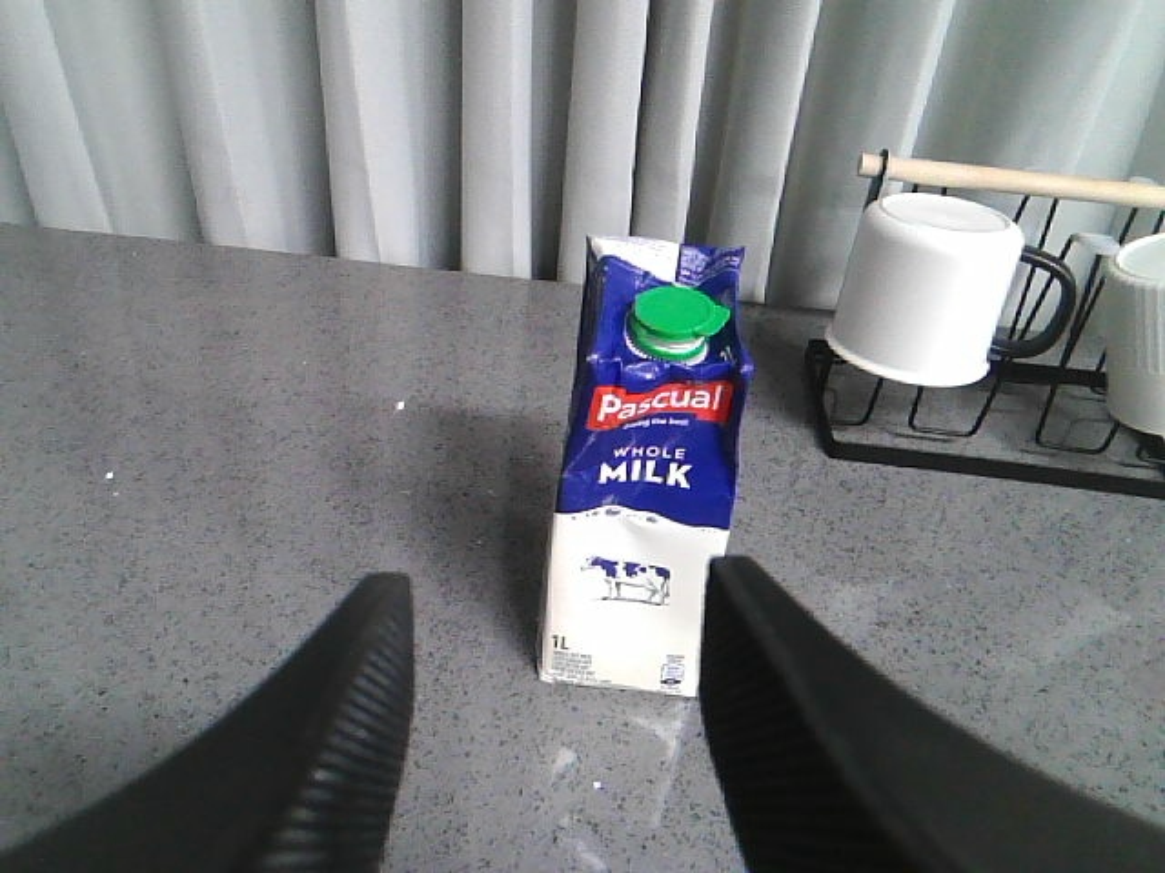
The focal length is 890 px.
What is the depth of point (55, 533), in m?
0.480
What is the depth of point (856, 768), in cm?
7.1
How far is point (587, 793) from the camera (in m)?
0.378
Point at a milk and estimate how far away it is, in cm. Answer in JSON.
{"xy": [641, 493], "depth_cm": 35.8}
